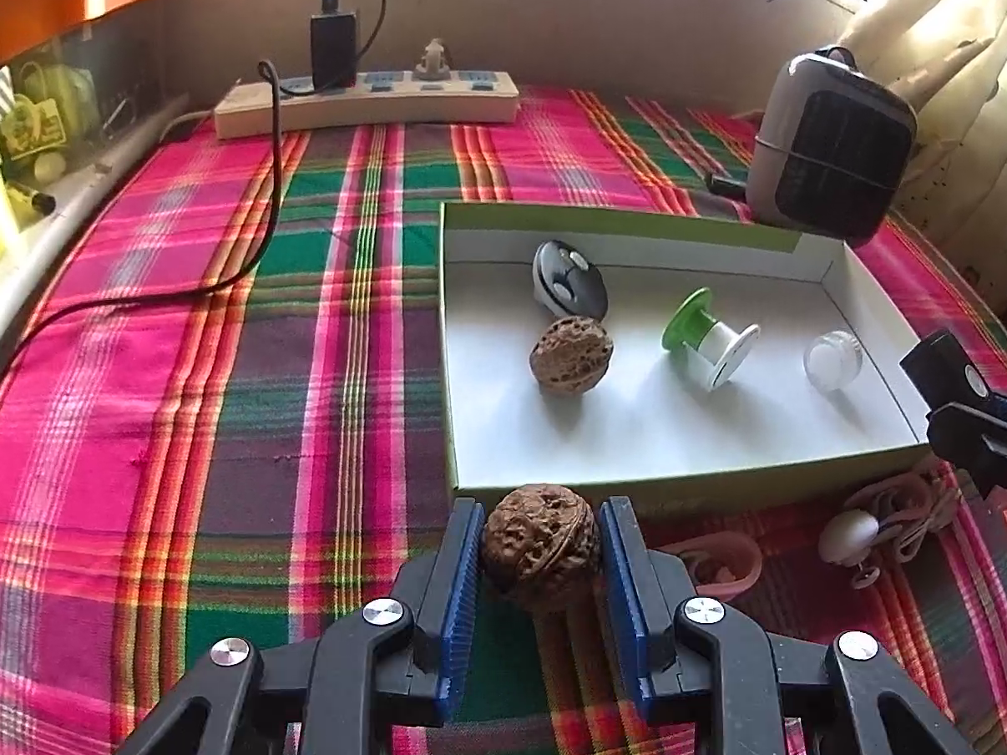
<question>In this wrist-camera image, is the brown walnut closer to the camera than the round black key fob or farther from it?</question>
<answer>closer</answer>
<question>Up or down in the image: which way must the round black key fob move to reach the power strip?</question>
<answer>up</answer>
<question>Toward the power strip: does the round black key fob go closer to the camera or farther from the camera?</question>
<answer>farther</answer>
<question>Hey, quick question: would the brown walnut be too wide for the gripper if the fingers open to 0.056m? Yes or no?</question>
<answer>no</answer>
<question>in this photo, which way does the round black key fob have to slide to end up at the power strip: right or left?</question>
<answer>left</answer>
